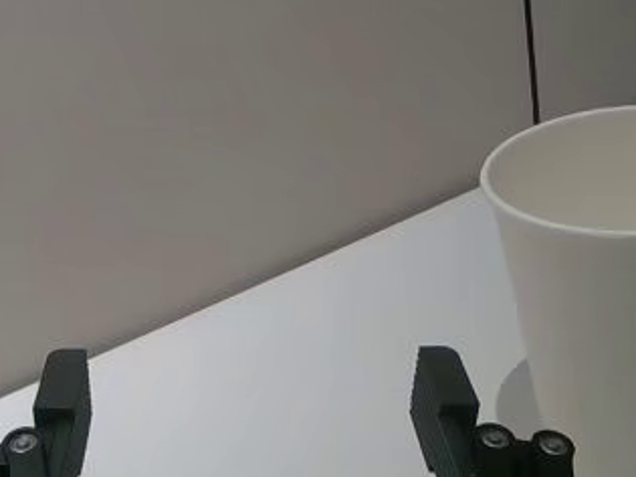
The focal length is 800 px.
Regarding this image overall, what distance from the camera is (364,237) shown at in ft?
1.590

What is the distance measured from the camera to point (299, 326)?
409mm

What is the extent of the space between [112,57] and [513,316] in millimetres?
224

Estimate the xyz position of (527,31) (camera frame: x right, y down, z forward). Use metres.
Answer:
(0.126, -0.126, 0.494)

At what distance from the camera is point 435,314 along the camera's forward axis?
1.297 feet

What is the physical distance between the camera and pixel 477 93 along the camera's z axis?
48.8cm

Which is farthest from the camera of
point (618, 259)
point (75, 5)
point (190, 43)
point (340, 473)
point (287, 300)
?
point (287, 300)

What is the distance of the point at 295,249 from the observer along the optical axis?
464mm

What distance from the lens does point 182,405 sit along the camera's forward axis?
14.56 inches

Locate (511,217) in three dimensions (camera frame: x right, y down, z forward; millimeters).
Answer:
(55, -6, 236)

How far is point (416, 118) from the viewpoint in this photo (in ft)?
1.547

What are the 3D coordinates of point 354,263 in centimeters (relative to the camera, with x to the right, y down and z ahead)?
(1.9, 1.4, 45.0)

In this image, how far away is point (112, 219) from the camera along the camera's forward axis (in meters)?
0.398

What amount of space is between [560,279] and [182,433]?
0.619ft

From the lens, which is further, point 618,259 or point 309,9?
point 309,9

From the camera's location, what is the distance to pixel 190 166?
41.0cm

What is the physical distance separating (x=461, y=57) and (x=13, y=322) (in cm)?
29.1

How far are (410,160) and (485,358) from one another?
6.18 inches

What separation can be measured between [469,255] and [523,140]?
0.165m

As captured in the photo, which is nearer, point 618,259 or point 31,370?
point 618,259

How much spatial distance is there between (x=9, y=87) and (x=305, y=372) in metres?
0.190

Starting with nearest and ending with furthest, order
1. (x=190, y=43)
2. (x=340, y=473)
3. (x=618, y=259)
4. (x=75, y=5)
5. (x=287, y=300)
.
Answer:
(x=618, y=259)
(x=340, y=473)
(x=75, y=5)
(x=190, y=43)
(x=287, y=300)

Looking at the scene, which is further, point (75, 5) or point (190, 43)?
point (190, 43)
